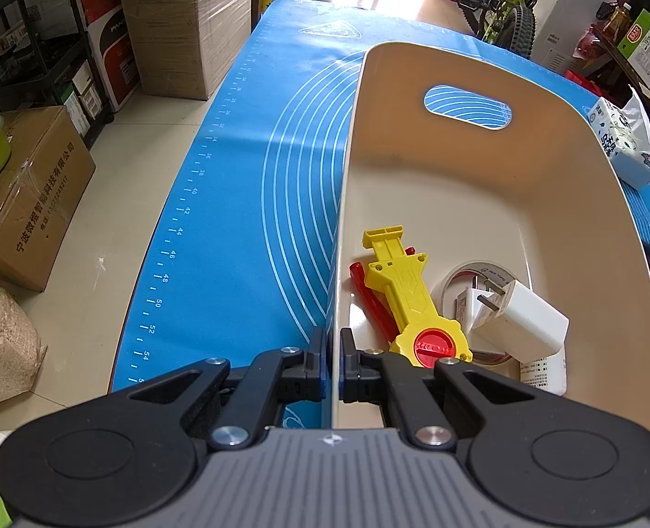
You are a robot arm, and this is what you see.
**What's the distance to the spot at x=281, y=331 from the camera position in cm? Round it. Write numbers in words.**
Twenty-three centimetres.

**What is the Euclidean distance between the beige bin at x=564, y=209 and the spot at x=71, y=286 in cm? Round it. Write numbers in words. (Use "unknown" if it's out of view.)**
Eighty-nine centimetres.

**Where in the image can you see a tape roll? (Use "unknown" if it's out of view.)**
x=486, y=270

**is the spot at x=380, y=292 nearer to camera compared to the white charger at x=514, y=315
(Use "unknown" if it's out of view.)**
No.

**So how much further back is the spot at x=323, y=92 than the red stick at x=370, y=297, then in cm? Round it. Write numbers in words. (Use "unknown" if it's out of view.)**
Ten centimetres.

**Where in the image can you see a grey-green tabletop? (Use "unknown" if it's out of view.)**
unknown

